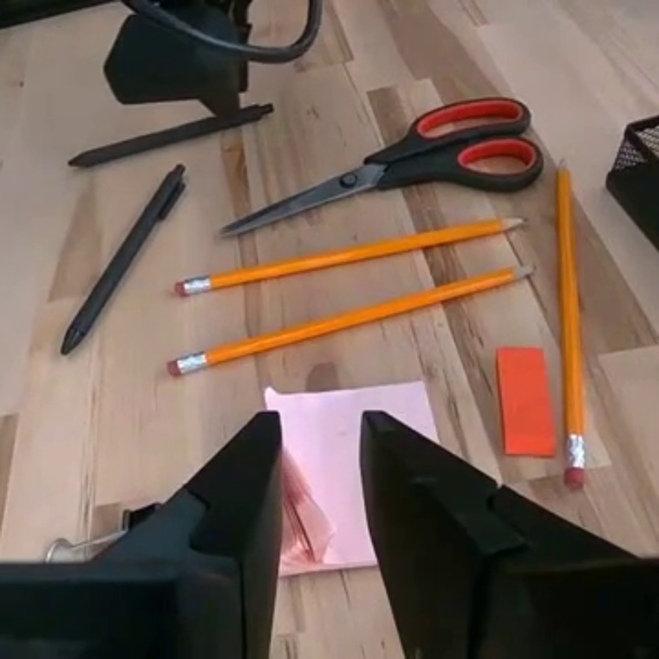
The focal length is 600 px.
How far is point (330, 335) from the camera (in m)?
0.296
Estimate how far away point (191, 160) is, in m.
0.396
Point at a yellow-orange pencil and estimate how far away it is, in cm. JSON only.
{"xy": [500, 277], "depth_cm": 29.3}
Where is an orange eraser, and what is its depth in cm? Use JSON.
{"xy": [524, 394], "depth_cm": 25.8}
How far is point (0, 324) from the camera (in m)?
0.339
